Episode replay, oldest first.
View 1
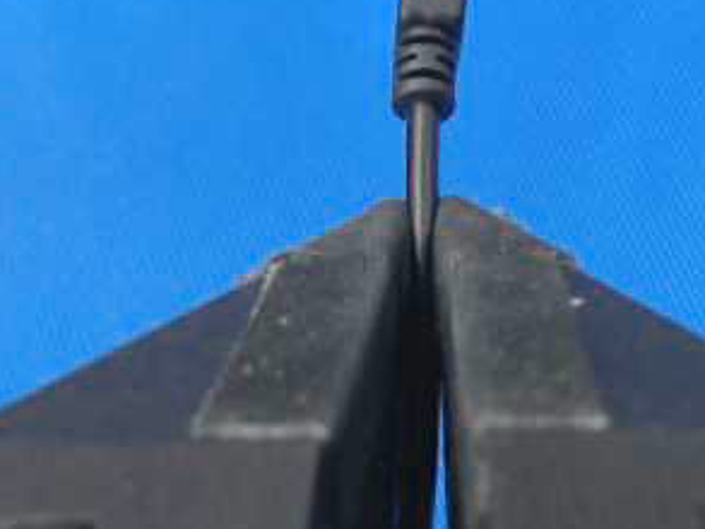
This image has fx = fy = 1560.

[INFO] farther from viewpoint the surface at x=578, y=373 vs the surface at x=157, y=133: surface at x=157, y=133
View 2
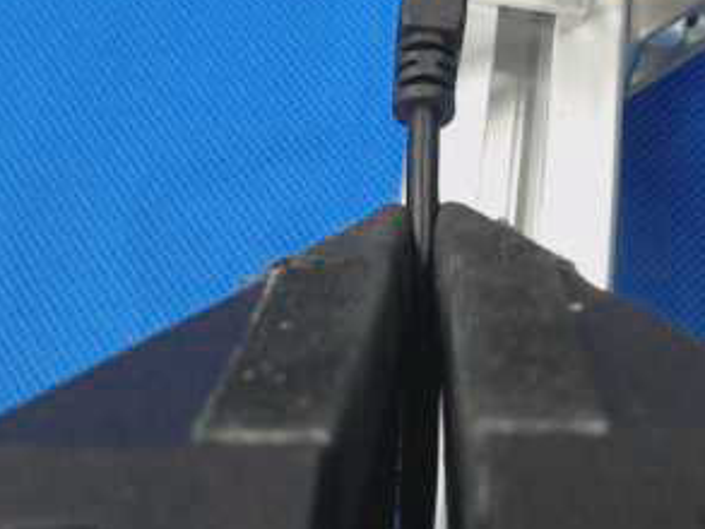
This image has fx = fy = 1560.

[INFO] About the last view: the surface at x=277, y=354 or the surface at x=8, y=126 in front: surface at x=277, y=354
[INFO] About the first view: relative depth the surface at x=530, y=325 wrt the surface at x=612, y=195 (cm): -20.4
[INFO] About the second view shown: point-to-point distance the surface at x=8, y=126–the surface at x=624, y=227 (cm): 9.6
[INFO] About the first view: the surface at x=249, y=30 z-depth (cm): 32.9
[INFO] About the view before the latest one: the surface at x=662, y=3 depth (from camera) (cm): 33.0
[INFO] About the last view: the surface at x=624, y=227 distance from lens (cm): 23.4
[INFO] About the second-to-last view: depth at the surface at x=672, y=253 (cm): 30.6
